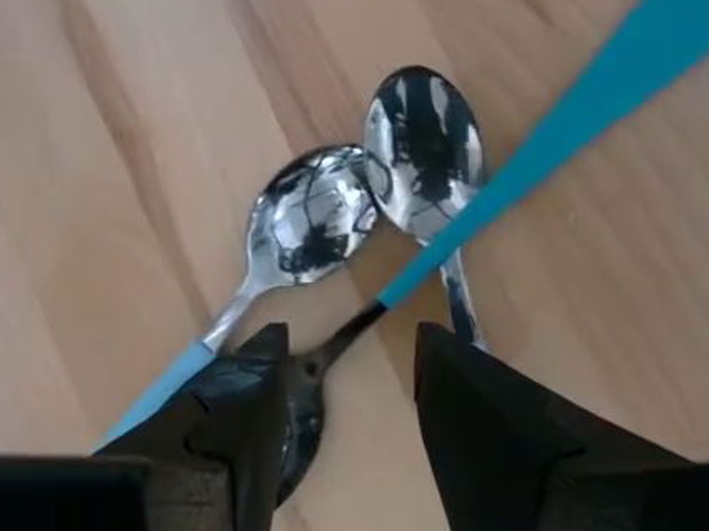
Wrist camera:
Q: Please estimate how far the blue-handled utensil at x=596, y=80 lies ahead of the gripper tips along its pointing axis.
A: Looks like 3.9 cm.
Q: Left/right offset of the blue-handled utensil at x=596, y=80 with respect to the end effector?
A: From here, 6.1 cm right.
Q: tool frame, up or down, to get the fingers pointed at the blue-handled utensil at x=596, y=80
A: It's up in the gripper's frame.
